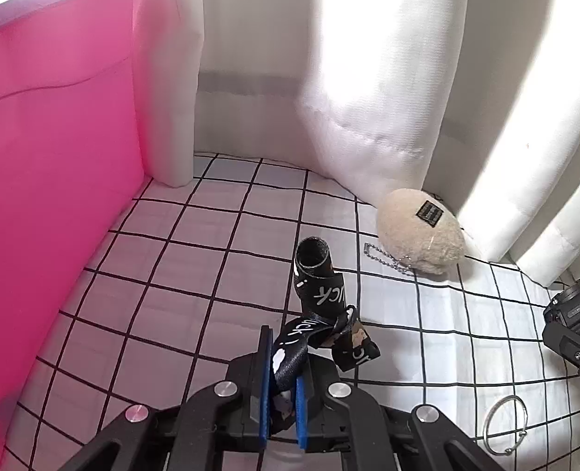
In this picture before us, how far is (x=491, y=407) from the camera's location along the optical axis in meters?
0.139

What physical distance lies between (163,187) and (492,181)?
11.38 inches

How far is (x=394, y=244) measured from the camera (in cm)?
19.9

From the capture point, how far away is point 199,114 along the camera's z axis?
0.826ft

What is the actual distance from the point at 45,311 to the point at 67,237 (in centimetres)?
5.2

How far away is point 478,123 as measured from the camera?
0.202 metres

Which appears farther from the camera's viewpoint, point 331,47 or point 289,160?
point 289,160

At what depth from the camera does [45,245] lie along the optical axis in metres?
0.125

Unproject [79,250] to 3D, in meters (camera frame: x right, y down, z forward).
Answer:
(-0.149, 0.007, 0.162)

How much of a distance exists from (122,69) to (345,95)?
0.159 metres

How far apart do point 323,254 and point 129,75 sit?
7.15 inches

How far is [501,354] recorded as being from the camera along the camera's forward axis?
0.167m

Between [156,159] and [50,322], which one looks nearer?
[50,322]

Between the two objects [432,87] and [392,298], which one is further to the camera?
[392,298]

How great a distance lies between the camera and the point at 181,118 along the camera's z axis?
20.2cm

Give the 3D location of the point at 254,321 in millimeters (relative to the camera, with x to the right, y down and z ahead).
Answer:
(-22, 53, 168)

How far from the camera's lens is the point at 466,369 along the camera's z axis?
0.518 feet

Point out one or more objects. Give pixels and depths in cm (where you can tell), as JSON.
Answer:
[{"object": "black printed strap keychain", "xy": [319, 305], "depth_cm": 10.9}, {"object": "cream plush keychain", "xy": [421, 235], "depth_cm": 18.5}, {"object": "checked cloth", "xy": [198, 305], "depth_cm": 17.0}, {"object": "pink plastic bin", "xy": [12, 212]}]
